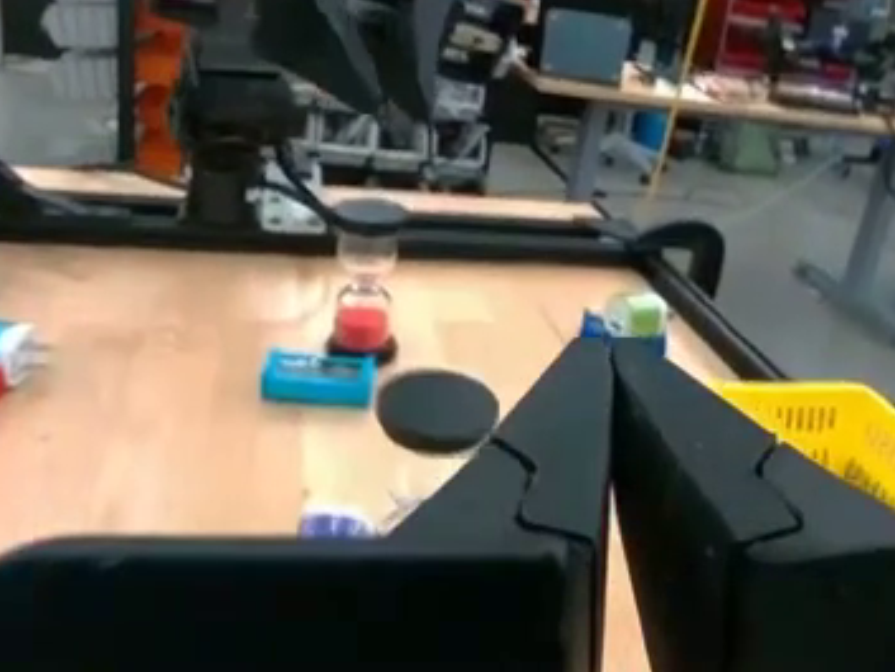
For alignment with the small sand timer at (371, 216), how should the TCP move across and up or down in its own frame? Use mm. Left by 107 mm, down by 119 mm
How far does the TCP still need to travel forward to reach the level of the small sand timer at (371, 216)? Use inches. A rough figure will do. ~15 in
